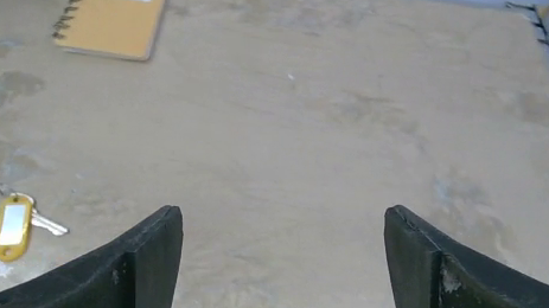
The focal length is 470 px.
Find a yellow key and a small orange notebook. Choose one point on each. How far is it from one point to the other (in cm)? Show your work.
Yellow key: pixel (16, 207), depth: about 33.8 cm
Small orange notebook: pixel (110, 17), depth: about 43.6 cm
Difference in the image plane: about 17.4 cm
Depth difference = 43.6 - 33.8 = 9.8 cm
Straight-line distance = sqrt(difference in the image plane^2 + depth difference^2) = sqrt(17.4^2 + 9.8^2) = 20.0 cm
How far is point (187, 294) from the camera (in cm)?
32.5
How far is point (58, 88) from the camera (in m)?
0.40
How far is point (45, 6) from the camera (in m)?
0.45
